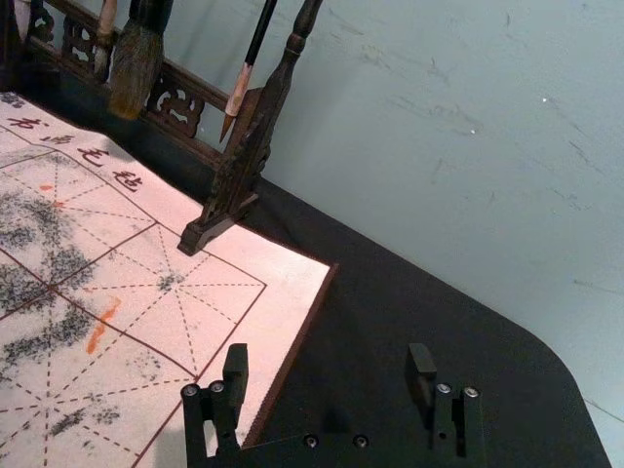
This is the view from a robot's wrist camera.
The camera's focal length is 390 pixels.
[request] Estimate the camera's range to the spot at pixel x=472, y=302. Tell me briefly.
[reply] Maybe 42 centimetres.
[request] Report the depth value at the spot at pixel x=341, y=454. Tell me briefly.
[reply] Approximately 10 centimetres.
[request] Compare the depth of the spot at pixel x=186, y=168 and the spot at pixel x=164, y=25; which is closer to the camera? Tell me briefly.
[reply] The spot at pixel x=164, y=25 is in front.
[request] Which one is closer to the lens, the spot at pixel x=368, y=320 or the spot at pixel x=167, y=140, in this image? Tell me briefly.
[reply] The spot at pixel x=368, y=320 is closer to the camera.
[request] Estimate the distance between the camera and the spot at pixel x=162, y=208. Tell me briefly.
[reply] I'd estimate 32 centimetres.
